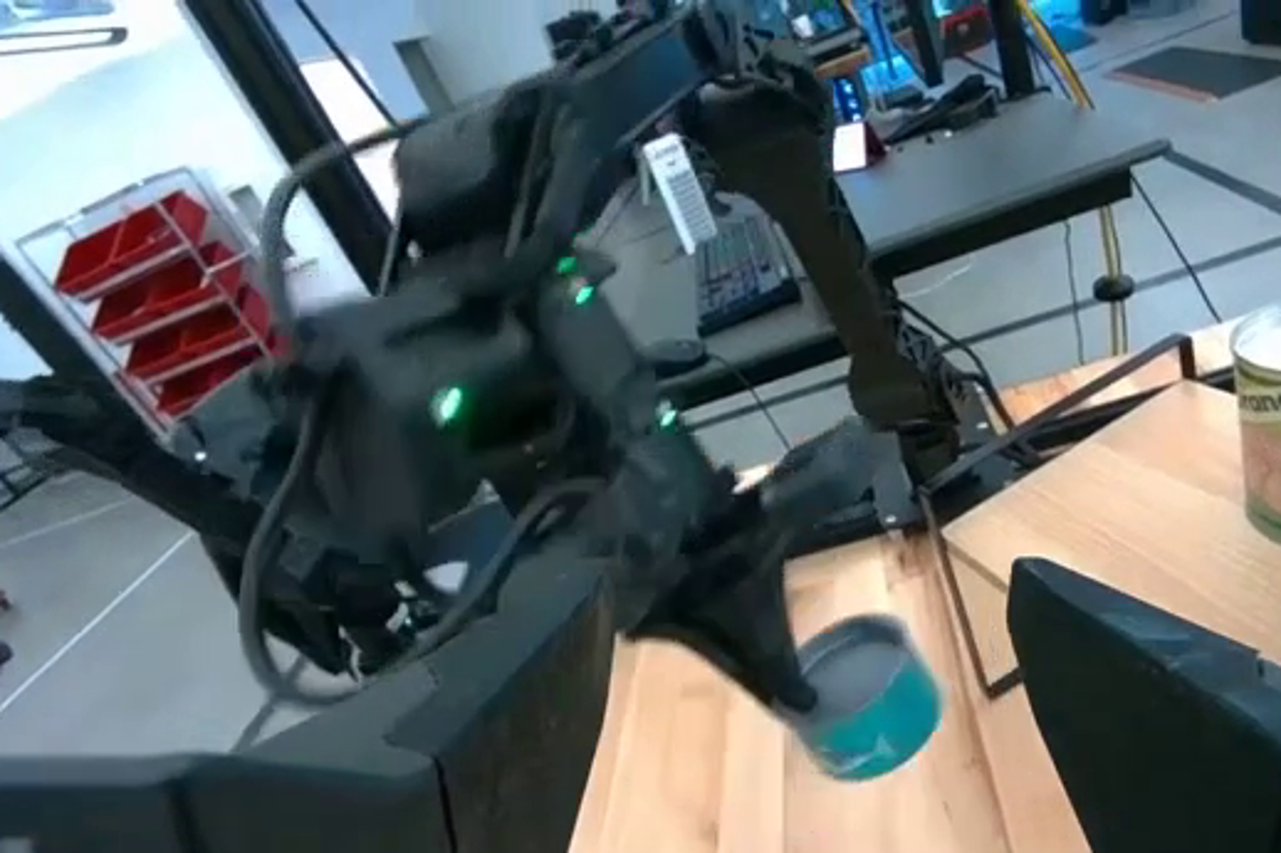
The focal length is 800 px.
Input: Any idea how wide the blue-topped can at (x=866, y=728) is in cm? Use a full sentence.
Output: The blue-topped can at (x=866, y=728) has a width of 6.0 cm.
